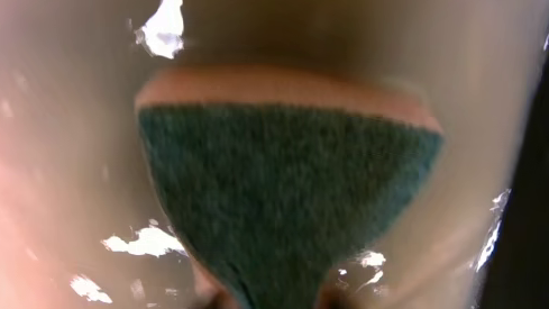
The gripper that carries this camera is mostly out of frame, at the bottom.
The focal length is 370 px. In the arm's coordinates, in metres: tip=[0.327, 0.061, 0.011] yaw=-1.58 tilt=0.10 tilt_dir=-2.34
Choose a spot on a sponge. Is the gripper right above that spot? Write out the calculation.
Sponge: at (291, 152)
Spot straight below the gripper: (271, 307)
Gap right in the image ≈ 0.004 m
Gap up in the image ≈ 0.045 m
Image right, in the arm's axes = (cos(yaw), sin(yaw)) = (cos(-1.58), sin(-1.58)) = (-0.009, -1.000)
Image up, in the arm's axes = (-sin(yaw), cos(yaw)) = (1.000, -0.009)
Move = gap right * image right + gap up * image up = 0.004 * (-0.009, -1.000) + 0.045 * (1.000, -0.009) = (0.045, -0.004) m
Goal = tip + move = (0.327, 0.061) + (0.045, -0.004) = (0.372, 0.057) m
Length of the move = sqrt(0.045^2 + (-0.004)^2) = 0.045 m
Lined up (within 0.02 m)? 0.045 >= 0.02, so no
